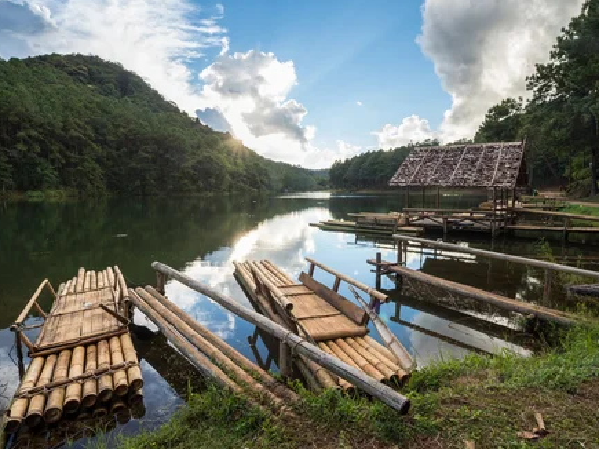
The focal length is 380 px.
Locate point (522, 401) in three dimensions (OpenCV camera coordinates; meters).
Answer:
(2.18, 1.73, 3.61)

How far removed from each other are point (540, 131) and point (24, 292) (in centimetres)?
4012

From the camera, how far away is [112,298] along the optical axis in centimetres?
844

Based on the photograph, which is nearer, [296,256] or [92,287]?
[92,287]

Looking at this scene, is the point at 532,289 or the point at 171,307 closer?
the point at 171,307

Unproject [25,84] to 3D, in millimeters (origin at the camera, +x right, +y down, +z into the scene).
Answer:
(-49922, -25504, 72034)

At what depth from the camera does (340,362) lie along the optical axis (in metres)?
3.63

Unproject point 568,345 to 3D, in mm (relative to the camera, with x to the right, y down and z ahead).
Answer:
(4341, 1947, 5944)

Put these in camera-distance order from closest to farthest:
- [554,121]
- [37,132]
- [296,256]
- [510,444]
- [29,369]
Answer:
[510,444]
[29,369]
[296,256]
[554,121]
[37,132]

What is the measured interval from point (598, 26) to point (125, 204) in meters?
46.7

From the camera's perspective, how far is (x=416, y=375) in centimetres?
477

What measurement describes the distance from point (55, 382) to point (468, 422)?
4.82m

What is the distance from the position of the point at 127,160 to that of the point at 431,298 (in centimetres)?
7301

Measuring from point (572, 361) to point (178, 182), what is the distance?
79130 millimetres

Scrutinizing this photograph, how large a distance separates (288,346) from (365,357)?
1.58 metres

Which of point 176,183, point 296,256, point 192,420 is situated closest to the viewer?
point 192,420

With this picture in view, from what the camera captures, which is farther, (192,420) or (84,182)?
(84,182)

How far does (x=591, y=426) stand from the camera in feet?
10.2

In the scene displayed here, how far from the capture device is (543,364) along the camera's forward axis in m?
4.58

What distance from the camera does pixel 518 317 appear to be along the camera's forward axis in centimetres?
834

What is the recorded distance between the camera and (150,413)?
5.16m

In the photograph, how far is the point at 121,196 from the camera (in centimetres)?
6648

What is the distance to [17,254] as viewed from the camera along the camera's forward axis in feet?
52.3
